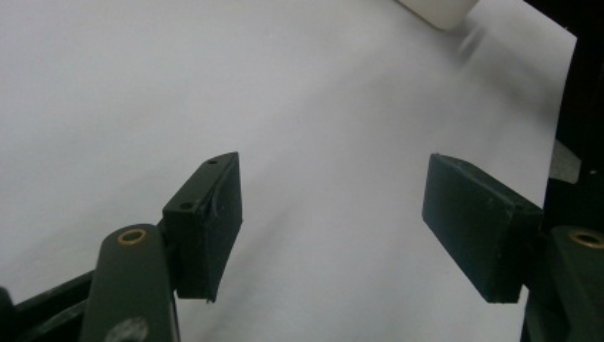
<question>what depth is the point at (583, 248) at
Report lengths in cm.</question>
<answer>Approx. 6.2 cm.</answer>
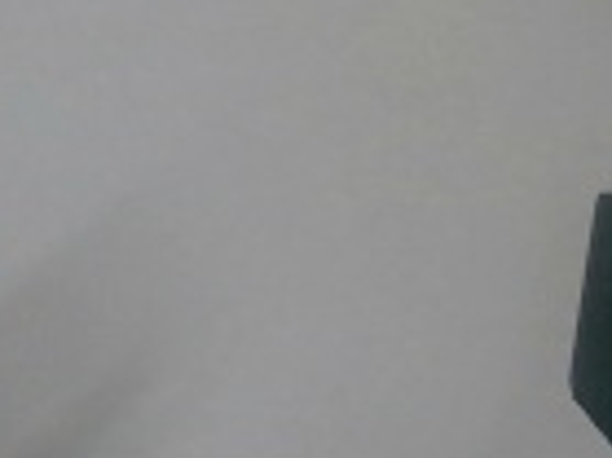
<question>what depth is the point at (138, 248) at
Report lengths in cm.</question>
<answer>Approx. 18.0 cm.</answer>
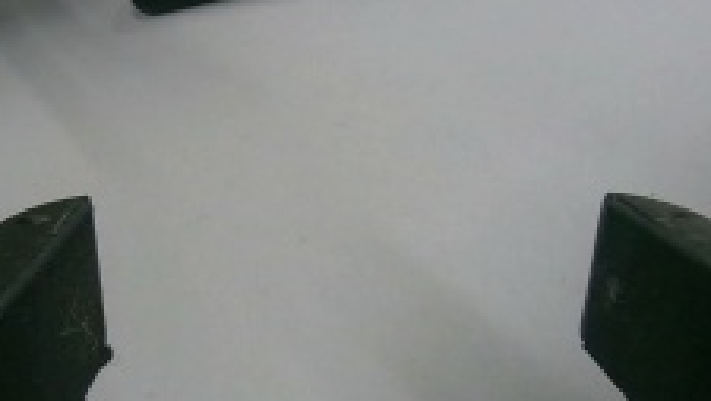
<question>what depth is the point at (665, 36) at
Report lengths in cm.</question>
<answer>Approx. 21.5 cm.</answer>
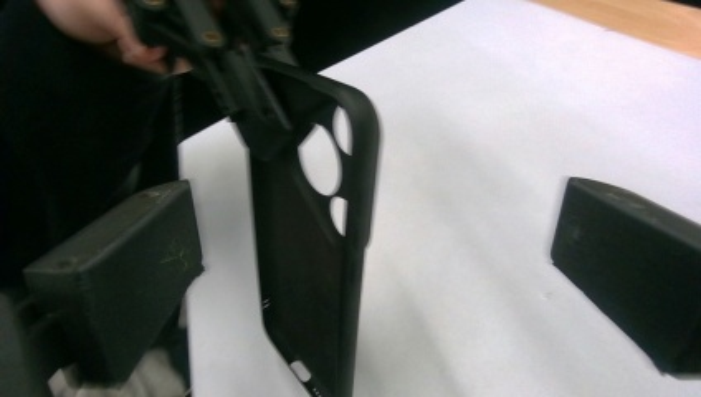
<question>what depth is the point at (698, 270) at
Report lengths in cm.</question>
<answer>Approx. 5.3 cm.</answer>
